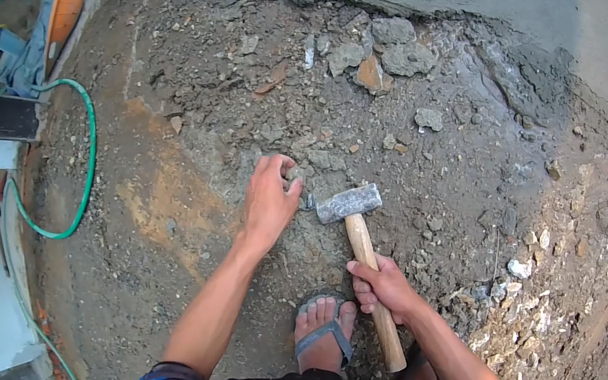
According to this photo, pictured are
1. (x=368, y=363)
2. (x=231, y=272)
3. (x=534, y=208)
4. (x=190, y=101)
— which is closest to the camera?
(x=231, y=272)

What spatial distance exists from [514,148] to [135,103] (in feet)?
2.75

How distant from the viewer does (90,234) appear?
0.66m

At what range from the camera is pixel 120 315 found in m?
0.65

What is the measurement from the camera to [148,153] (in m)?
0.59

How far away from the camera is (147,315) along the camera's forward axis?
0.63 meters

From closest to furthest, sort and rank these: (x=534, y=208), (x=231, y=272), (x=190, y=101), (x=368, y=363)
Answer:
(x=231, y=272), (x=534, y=208), (x=368, y=363), (x=190, y=101)

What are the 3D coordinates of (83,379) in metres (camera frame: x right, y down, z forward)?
(-1.060, 0.877, 0.805)

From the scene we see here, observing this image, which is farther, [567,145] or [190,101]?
[190,101]

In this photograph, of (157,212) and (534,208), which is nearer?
(534,208)

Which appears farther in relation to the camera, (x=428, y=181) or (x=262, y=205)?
(x=428, y=181)

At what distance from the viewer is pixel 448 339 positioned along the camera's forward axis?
324 millimetres

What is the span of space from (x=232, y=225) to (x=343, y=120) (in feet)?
0.94

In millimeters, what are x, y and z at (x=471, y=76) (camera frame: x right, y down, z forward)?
(300, -208, 420)

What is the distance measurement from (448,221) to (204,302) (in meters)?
0.39

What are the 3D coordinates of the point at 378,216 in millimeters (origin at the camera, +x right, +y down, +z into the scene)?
(124, 44, 467)

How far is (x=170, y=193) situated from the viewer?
0.58 meters

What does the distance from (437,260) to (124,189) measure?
725 millimetres

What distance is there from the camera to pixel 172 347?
297 millimetres

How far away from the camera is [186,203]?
564 millimetres

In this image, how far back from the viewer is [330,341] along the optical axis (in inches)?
17.46

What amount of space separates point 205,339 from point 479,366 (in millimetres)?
380

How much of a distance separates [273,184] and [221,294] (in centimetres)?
17.1
